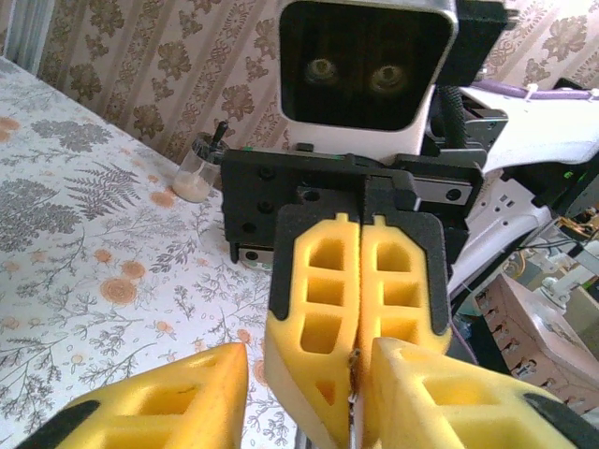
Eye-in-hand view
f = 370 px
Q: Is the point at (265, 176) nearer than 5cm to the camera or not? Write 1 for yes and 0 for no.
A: 0
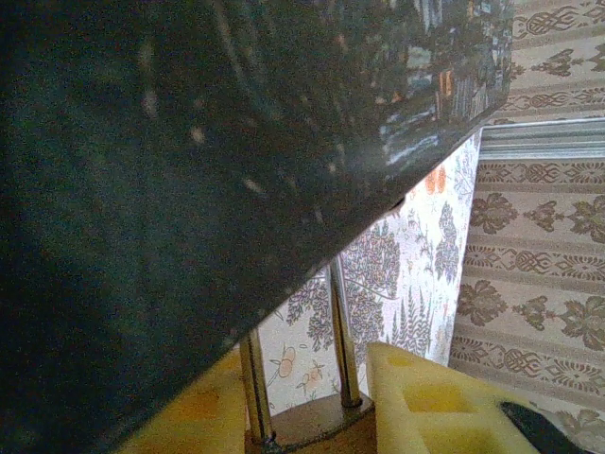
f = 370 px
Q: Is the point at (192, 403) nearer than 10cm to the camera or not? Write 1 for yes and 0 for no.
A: 1
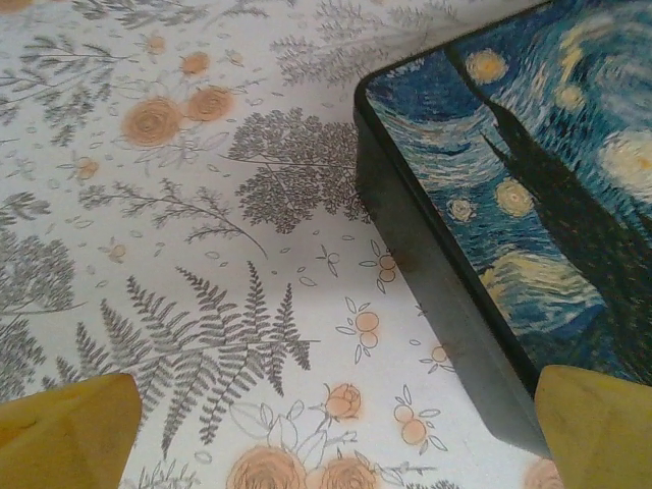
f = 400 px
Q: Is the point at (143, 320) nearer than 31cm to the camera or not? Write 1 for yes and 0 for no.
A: 1
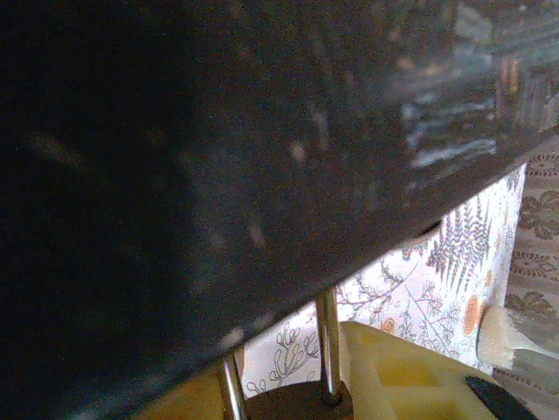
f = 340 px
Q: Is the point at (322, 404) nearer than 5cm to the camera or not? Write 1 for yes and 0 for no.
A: 0
